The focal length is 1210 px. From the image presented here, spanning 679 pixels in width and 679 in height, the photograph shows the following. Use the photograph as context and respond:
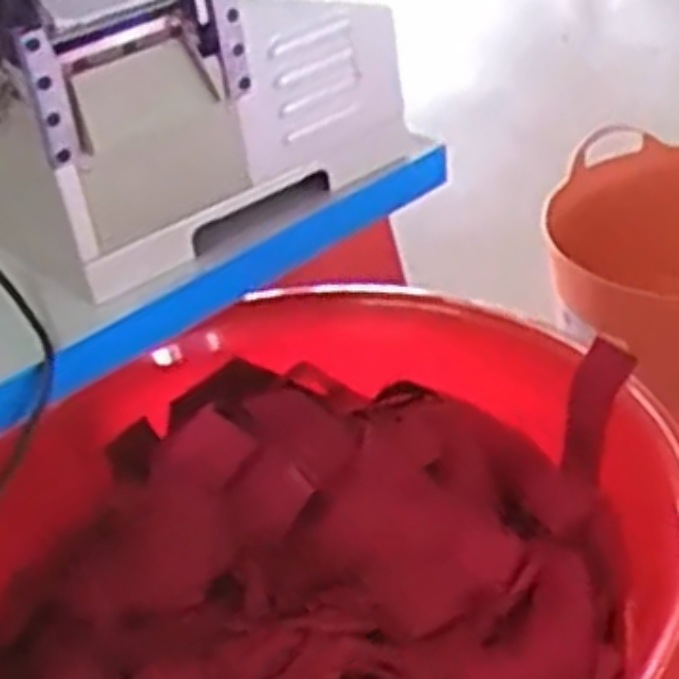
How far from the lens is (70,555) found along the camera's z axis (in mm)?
882

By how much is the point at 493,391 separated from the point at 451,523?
18.8cm

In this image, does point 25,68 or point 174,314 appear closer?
point 25,68

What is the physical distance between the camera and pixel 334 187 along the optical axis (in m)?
0.945

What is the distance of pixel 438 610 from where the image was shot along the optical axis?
790 mm

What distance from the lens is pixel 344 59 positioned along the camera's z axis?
2.981 feet

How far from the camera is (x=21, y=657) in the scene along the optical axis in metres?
0.825

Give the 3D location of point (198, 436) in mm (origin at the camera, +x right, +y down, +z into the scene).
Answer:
(-100, 70, 876)

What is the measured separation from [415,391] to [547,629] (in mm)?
238

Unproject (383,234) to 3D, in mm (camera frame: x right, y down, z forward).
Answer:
(53, -125, 1438)

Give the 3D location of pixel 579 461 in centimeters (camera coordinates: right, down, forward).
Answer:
(17.9, 9.1, 89.0)

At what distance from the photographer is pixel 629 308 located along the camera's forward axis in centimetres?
147.9

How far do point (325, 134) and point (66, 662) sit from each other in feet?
1.373

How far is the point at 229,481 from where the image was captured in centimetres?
83.2

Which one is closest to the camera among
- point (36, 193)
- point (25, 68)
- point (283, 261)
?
point (25, 68)

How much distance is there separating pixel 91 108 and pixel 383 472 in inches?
12.33

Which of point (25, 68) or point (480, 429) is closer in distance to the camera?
point (25, 68)

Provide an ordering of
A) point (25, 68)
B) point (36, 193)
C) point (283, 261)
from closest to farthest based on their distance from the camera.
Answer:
point (25, 68) < point (36, 193) < point (283, 261)

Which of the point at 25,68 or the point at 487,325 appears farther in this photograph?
the point at 487,325

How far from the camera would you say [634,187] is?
5.434 feet

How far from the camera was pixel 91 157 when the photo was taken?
30.35 inches

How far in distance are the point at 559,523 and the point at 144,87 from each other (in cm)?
42.3

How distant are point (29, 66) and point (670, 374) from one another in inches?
37.88
